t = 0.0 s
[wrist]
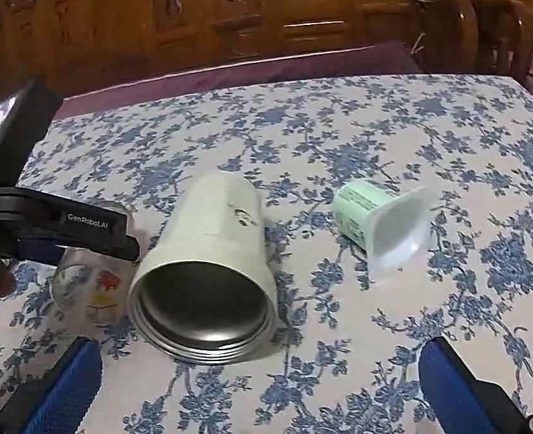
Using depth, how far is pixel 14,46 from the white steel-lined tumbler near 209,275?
About 1748 millimetres
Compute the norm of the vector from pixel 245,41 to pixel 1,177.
About 1197 millimetres
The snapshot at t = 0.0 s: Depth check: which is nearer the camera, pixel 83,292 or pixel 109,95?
Pixel 83,292
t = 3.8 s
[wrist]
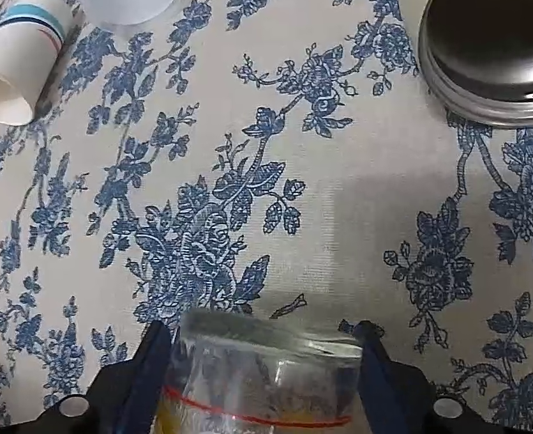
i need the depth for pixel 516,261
About 113 millimetres
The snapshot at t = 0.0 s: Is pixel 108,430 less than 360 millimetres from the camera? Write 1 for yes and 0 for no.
1
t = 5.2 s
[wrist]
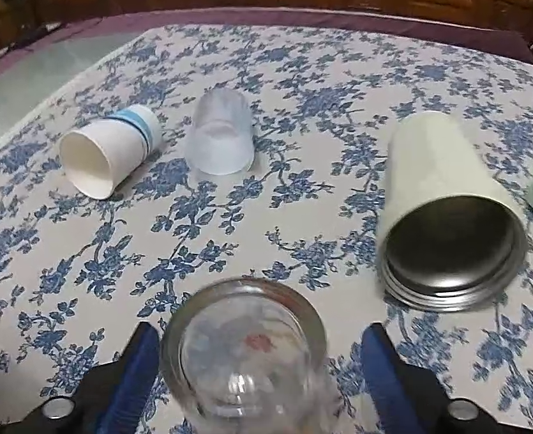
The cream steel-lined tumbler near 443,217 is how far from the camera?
About 235 millimetres
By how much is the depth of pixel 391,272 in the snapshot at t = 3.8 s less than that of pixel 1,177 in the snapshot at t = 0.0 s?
52 millimetres
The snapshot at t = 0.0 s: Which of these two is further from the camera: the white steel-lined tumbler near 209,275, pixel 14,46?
Pixel 14,46
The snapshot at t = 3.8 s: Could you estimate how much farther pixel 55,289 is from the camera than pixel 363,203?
About 45 millimetres
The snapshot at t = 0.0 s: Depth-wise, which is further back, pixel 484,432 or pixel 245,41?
Pixel 245,41
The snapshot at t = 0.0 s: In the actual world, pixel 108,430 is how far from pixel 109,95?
About 1239 millimetres
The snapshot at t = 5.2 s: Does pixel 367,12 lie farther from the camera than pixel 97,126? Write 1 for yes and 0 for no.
1
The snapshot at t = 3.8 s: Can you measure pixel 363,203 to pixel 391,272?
About 27 millimetres
